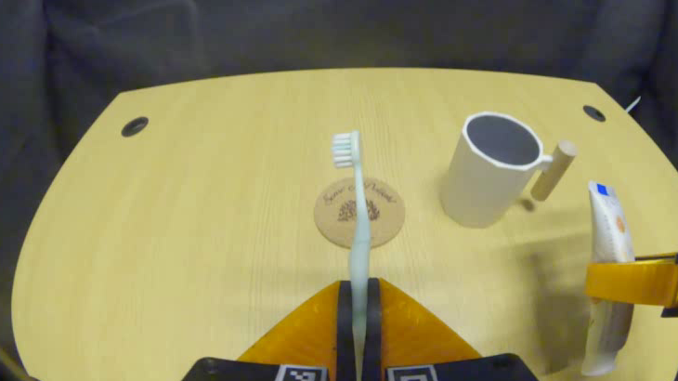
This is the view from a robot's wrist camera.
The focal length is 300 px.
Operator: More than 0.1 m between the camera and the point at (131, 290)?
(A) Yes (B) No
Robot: (A) Yes
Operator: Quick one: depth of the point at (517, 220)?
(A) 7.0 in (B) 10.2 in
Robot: (B) 10.2 in
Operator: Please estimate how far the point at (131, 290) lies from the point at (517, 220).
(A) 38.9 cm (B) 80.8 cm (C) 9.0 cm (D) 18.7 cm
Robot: (A) 38.9 cm
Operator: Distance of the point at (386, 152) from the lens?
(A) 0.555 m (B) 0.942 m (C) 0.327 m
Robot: (C) 0.327 m
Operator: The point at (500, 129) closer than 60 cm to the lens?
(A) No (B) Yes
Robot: (B) Yes
